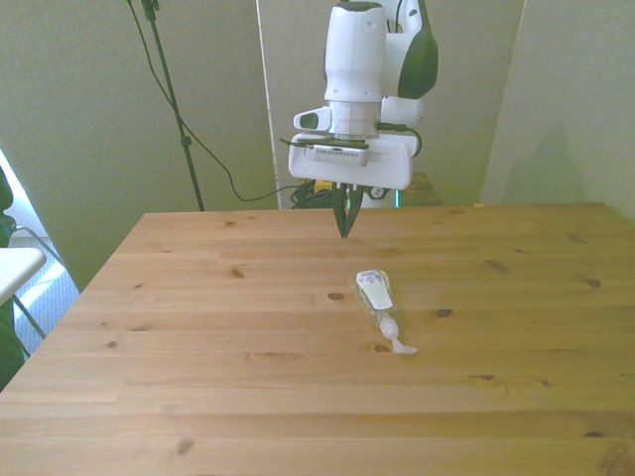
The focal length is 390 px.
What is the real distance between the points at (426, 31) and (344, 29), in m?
0.171
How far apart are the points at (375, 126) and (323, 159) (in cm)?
9.6
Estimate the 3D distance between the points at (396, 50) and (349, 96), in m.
0.124
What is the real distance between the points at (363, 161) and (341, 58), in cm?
15.0
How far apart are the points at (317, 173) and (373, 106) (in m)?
0.136
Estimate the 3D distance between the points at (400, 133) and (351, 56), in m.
0.131
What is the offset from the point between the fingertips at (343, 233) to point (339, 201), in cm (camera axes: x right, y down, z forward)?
-0.9, -5.2, -3.0
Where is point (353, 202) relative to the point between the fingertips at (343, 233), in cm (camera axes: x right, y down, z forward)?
1.4, -5.0, -3.8
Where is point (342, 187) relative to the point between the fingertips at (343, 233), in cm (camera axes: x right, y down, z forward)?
-0.4, -7.4, -4.1
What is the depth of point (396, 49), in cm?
60.0
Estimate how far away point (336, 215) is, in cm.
66.2
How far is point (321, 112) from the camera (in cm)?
58.3
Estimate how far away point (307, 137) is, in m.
0.616
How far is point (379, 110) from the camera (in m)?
0.583
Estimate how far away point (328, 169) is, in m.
0.630
